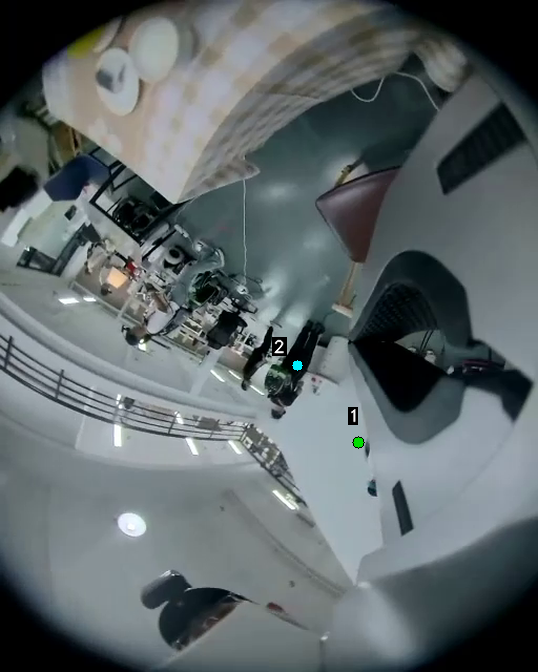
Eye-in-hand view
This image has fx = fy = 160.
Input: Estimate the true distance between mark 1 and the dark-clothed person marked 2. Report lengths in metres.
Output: ~1.43 m
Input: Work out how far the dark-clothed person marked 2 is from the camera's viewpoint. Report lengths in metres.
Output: ~2.33 m
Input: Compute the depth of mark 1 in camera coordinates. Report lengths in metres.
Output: ~1.84 m
